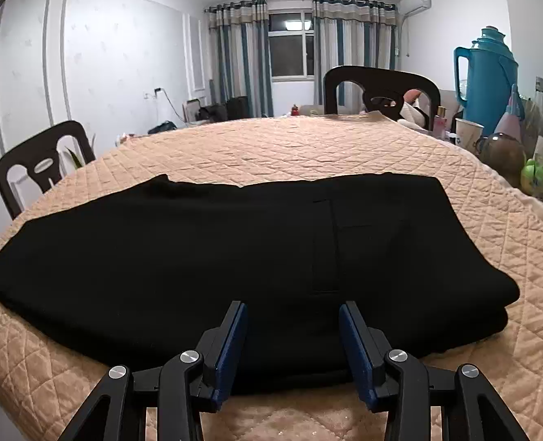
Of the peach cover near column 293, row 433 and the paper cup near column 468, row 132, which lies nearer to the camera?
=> peach cover
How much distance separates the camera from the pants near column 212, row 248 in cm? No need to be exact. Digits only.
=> 17
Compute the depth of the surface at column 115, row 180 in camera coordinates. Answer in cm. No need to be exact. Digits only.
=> 39
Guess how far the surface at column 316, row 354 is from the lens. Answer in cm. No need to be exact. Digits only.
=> 10
